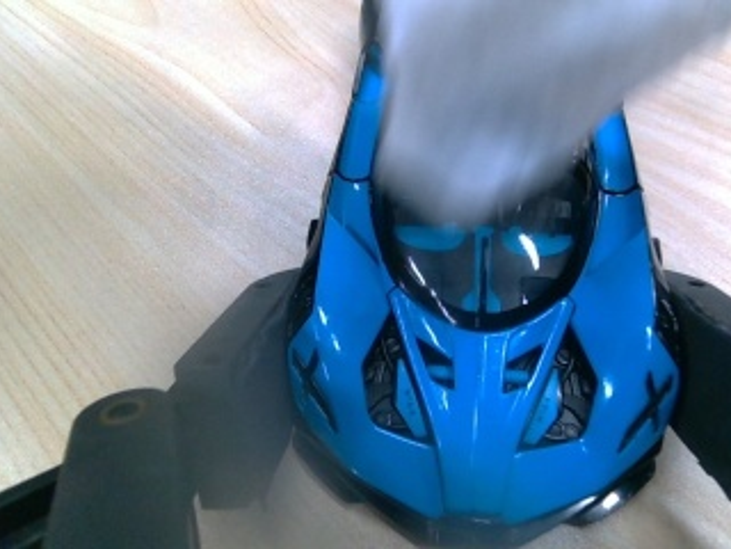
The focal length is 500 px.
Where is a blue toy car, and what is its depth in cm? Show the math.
Location: (485, 371)
Endpoints: (303, 264), (676, 372)
Size in pixels = √((676 - 303)² + (372 - 264)²) = 388 px
Physical size ≈ 5.9 cm
Depth = focal length × physical size / size in pixels = 500 × 5.9 / 388 = 7.6 cm
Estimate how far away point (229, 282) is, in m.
0.116
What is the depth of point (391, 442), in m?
0.070
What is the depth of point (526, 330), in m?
0.074
